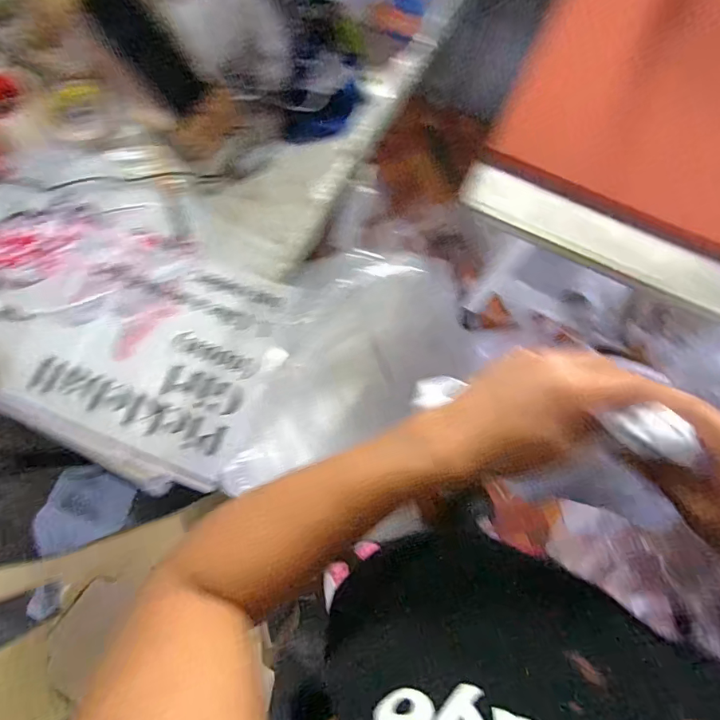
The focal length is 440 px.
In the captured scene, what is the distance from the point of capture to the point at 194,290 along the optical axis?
24.52 inches

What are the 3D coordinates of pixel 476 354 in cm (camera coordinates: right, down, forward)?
(35.2, -1.7, 134.9)

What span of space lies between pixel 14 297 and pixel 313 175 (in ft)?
1.532

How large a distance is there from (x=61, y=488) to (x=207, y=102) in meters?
1.173

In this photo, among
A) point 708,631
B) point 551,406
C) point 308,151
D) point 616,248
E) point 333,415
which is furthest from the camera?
point 708,631

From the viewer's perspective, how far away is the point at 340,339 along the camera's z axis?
2.653ft

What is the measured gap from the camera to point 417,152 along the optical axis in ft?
4.849

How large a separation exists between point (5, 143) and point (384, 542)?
0.826 m

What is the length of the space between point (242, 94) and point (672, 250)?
615 mm

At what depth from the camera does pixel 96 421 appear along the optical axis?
586 mm

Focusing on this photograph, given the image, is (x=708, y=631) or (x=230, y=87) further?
(x=708, y=631)

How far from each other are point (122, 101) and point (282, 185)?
25.6 cm

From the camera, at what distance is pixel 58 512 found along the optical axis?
125.1 centimetres

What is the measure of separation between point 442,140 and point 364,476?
1.411 meters

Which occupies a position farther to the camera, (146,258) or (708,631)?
(708,631)

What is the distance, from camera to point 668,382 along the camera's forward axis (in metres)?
1.012

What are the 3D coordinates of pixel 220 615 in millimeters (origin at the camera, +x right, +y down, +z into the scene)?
(-80, 147, 255)

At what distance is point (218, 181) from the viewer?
653 mm

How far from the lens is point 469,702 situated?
0.200 m

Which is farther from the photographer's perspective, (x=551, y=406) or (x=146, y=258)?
(x=146, y=258)

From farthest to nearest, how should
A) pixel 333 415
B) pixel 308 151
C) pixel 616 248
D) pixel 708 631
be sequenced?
pixel 708 631 > pixel 333 415 > pixel 308 151 > pixel 616 248

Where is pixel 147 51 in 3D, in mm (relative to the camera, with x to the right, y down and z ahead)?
(-289, -419, 590)

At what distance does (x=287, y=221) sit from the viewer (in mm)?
656
